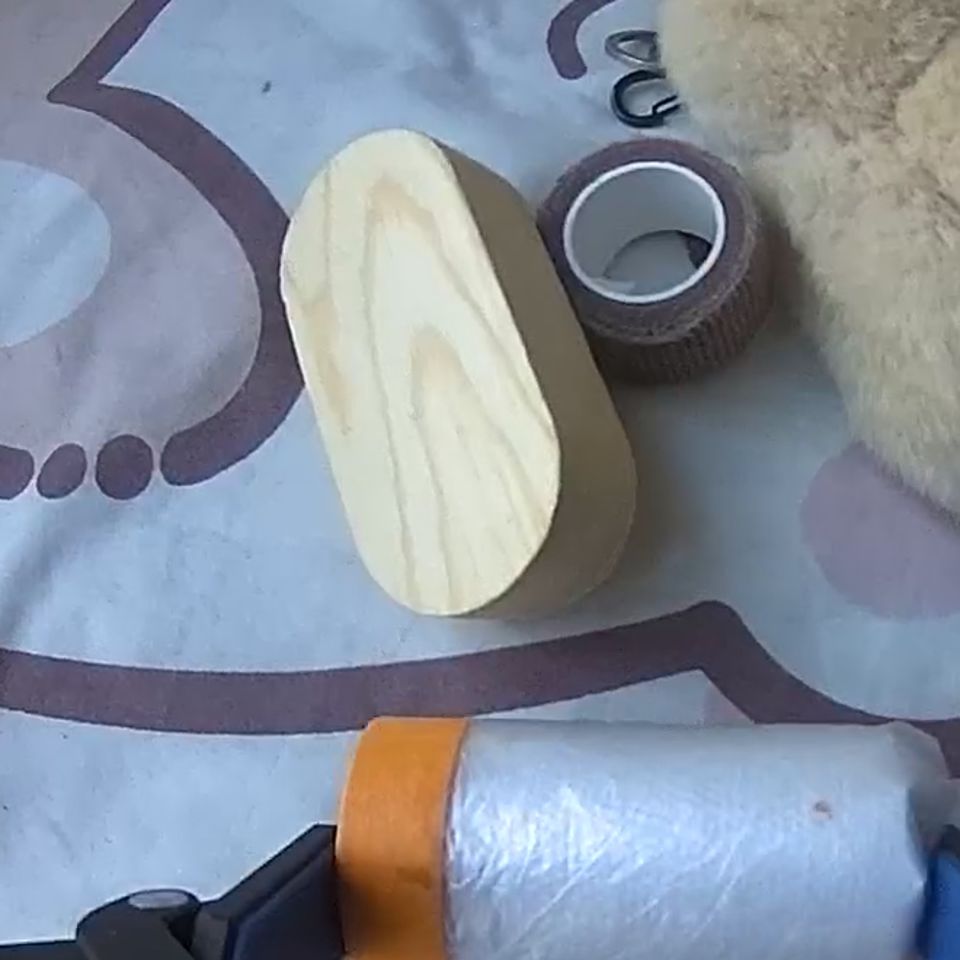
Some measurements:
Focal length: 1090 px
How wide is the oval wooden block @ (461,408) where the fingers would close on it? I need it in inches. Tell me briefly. It's about 1.9 inches across.
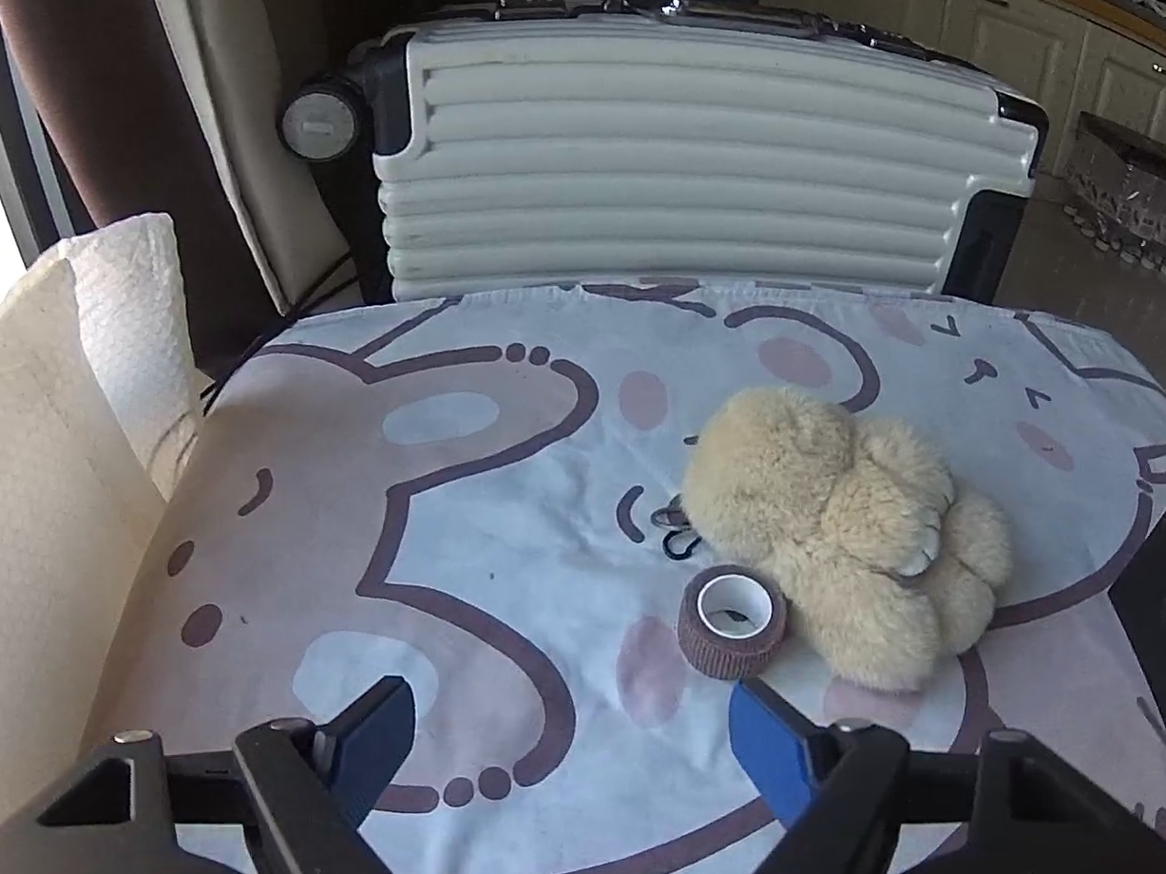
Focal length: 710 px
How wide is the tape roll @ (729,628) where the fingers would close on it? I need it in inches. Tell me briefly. It's about 1.6 inches across.
